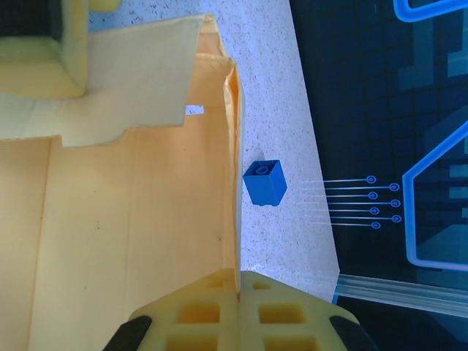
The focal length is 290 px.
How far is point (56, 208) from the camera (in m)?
0.15
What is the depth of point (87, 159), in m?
0.15
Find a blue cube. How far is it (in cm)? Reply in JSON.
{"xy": [264, 178], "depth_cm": 29.5}
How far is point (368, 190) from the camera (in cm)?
57.0
